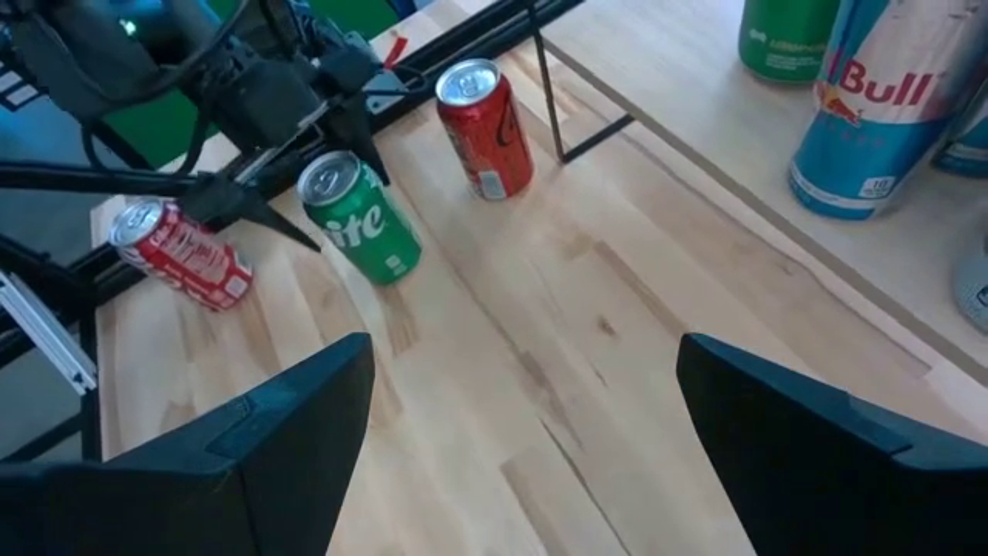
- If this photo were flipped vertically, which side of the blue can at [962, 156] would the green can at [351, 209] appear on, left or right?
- left
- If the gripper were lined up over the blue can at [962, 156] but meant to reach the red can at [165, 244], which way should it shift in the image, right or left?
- left
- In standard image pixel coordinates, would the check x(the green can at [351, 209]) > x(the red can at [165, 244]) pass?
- yes
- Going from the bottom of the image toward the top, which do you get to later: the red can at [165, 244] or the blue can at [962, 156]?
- the blue can
